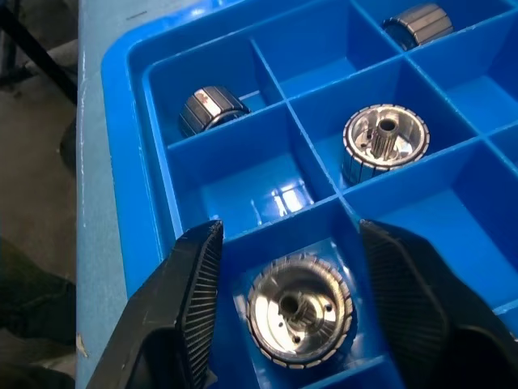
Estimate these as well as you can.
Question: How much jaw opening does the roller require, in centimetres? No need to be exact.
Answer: Approximately 4 cm.

